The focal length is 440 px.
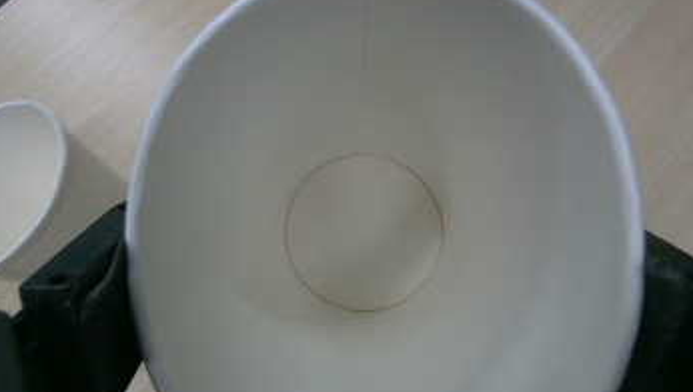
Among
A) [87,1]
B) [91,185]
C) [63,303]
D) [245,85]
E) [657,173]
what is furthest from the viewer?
[87,1]

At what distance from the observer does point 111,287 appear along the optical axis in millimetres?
66

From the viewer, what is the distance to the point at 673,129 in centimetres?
21.7

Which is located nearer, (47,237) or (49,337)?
(49,337)

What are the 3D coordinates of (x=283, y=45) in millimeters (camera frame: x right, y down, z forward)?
(-12, -29, 83)

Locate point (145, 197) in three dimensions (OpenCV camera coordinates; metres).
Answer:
(-0.034, 0.000, 0.072)

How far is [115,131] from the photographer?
0.880ft

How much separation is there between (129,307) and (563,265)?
7.4cm

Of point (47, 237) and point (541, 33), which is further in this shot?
point (47, 237)

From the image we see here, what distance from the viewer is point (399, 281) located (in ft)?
0.497

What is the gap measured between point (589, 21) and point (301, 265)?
21.4 cm

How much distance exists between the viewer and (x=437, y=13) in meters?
0.079

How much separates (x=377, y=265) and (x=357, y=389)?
6.3 cm

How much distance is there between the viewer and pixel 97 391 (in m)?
0.063

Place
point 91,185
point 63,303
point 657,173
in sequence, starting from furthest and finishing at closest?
point 657,173 → point 91,185 → point 63,303

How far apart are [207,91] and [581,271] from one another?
0.071m

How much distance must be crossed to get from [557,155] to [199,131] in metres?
0.065

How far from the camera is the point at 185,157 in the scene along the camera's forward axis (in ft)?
0.261

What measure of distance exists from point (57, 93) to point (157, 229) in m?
0.283

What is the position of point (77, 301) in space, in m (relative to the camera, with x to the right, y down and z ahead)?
(-0.038, 0.015, 0.060)

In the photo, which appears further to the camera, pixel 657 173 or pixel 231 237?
pixel 657 173

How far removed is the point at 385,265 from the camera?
154 millimetres

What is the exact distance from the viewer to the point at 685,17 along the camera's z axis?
238mm
